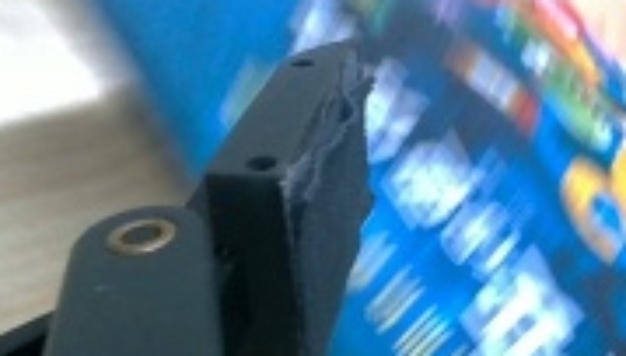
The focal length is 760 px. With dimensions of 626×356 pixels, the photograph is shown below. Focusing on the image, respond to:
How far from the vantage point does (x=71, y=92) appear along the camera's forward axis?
247mm

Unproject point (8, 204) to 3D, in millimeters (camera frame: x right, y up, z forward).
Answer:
(-80, -6, 230)

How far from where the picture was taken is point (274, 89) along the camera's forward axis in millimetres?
94

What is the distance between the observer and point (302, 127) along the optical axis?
0.084m

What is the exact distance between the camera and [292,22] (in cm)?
21.6

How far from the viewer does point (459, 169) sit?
0.209 m

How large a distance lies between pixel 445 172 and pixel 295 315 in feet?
0.429

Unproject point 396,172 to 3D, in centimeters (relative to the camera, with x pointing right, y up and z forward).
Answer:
(2.2, 0.1, 19.7)

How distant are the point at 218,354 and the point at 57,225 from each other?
18.7 cm

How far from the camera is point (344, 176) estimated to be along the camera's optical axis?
0.313 feet

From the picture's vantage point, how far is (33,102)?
0.241m

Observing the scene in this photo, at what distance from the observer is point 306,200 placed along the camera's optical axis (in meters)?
0.080

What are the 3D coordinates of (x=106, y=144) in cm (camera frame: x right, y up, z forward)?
(-6.0, 1.1, 24.8)

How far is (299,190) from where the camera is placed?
0.259 ft

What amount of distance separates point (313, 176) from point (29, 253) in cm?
16.6
